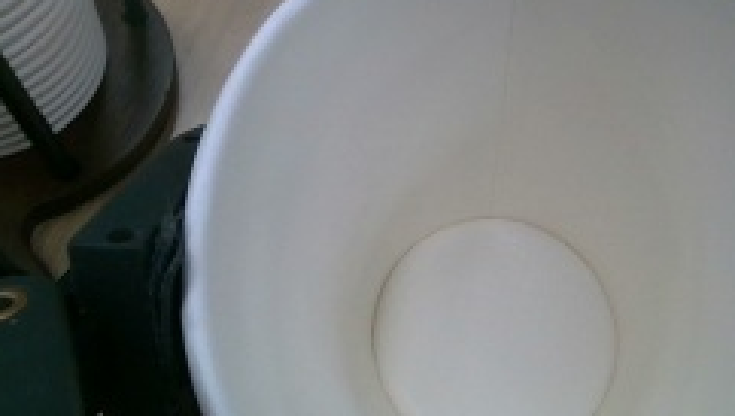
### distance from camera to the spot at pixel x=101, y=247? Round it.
Around 7 centimetres.

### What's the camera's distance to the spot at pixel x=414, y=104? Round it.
Around 9 centimetres.

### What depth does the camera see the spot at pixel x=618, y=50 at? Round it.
Around 8 centimetres.

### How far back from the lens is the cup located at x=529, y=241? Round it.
Around 12 centimetres.

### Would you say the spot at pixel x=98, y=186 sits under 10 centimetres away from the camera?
No.

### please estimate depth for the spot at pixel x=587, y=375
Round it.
Around 11 centimetres.

